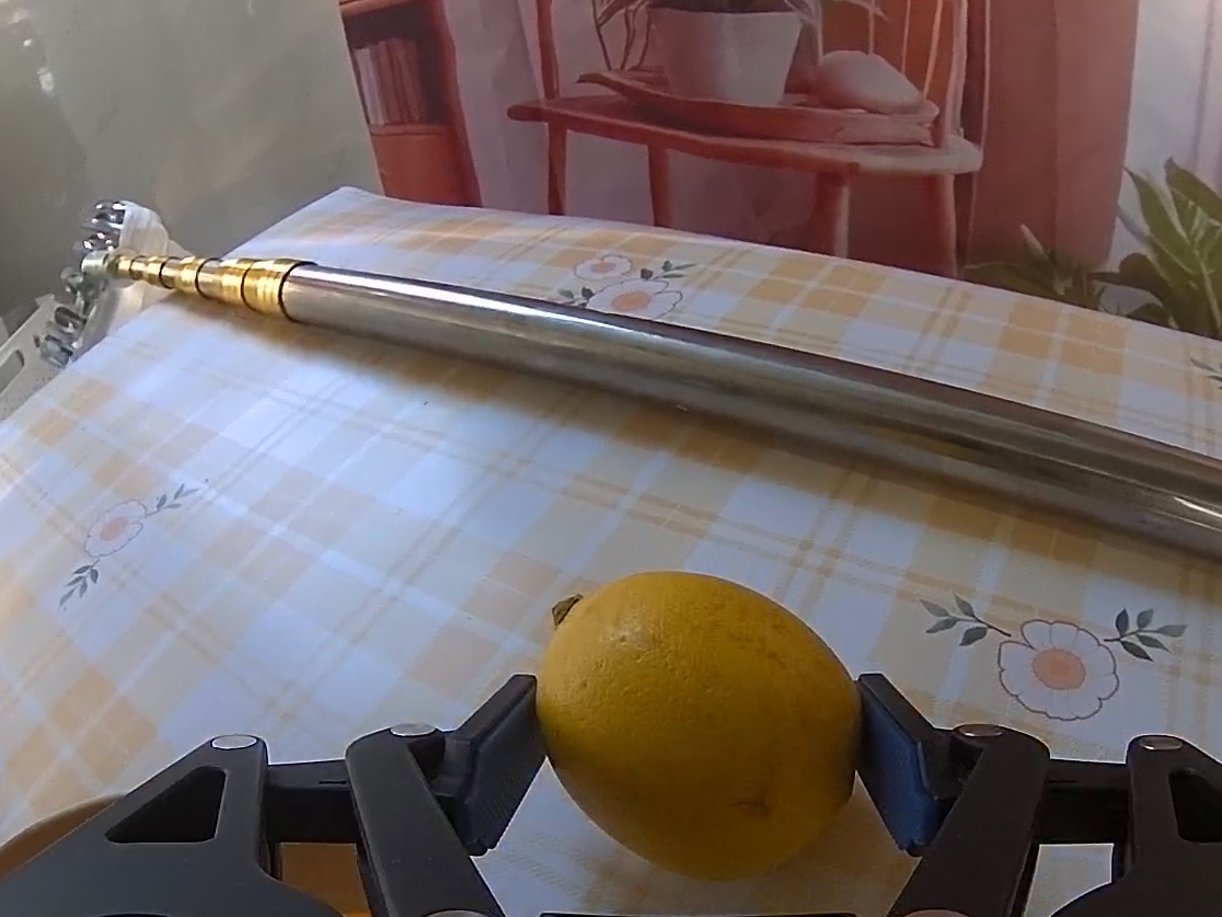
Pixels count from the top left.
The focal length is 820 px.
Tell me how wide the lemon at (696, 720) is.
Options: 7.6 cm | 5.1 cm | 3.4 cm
5.1 cm

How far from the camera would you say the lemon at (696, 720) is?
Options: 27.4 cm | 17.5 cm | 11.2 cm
11.2 cm

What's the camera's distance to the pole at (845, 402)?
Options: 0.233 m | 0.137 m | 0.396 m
0.233 m

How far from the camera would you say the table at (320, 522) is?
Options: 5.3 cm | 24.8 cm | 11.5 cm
24.8 cm

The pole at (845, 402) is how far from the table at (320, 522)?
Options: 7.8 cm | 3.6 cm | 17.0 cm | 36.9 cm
17.0 cm

